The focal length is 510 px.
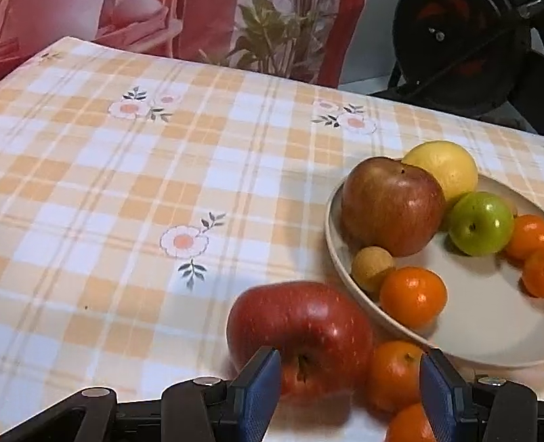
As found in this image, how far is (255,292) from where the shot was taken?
233 millimetres

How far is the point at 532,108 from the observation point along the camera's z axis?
4.135ft

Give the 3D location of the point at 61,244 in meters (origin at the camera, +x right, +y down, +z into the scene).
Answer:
(-0.136, 0.014, 0.306)

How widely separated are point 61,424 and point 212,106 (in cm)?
40.5

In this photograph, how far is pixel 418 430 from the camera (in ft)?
0.674

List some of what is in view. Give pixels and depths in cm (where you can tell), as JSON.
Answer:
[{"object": "green apple", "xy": [482, 223], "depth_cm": 31.8}, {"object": "lemon", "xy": [443, 169]}, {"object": "red apple", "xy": [392, 206], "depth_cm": 29.4}, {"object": "beige plate", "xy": [500, 344], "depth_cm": 28.3}]

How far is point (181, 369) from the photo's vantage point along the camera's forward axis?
253 mm

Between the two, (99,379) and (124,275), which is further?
(124,275)

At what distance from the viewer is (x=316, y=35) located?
0.997 metres

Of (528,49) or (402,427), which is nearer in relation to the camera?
(402,427)

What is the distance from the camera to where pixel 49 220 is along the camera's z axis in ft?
1.054

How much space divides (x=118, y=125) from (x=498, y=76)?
119.6 centimetres

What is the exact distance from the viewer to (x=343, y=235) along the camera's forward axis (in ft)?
1.056

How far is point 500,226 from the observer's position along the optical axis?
0.318 meters

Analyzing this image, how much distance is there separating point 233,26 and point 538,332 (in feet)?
2.341

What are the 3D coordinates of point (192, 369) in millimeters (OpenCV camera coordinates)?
(-43, 76, 254)

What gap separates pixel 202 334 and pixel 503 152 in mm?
375

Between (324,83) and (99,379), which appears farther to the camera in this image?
(324,83)
